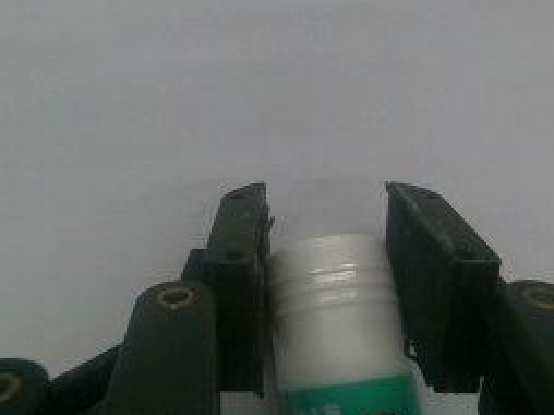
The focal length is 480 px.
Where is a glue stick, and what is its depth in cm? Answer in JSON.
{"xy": [345, 376], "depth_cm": 7.3}
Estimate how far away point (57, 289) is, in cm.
11.0
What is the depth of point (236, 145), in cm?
12.4
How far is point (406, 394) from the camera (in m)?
0.07
